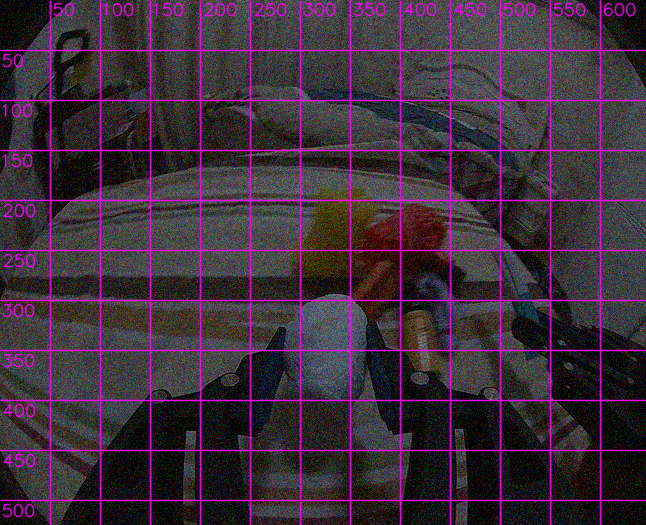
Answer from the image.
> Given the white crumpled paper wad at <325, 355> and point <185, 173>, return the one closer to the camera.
the white crumpled paper wad at <325, 355>
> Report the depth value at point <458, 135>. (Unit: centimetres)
65.5 cm
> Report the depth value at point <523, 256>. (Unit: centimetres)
42.7 cm
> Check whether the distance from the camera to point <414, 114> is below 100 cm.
yep
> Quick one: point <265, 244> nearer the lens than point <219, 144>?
yep
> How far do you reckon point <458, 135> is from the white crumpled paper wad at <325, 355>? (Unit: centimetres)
87.4 cm
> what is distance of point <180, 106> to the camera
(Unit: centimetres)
124.4 cm
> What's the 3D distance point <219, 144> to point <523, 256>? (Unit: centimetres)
153.4 cm
